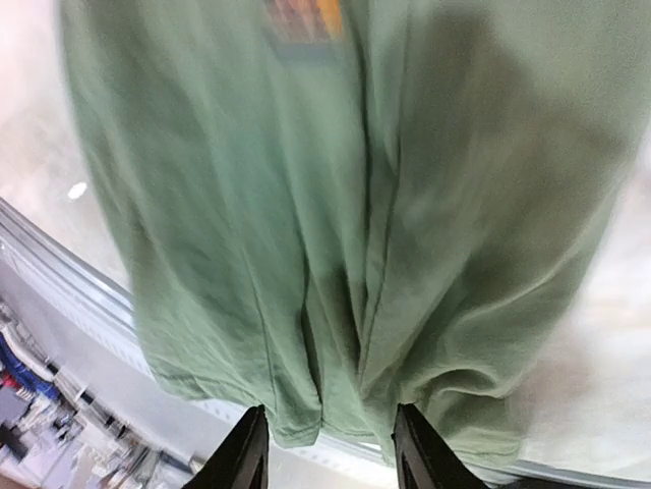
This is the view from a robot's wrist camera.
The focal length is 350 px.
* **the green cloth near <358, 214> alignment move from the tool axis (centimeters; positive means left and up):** [-0.9, 4.8]
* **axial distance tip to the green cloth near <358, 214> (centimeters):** 4.4
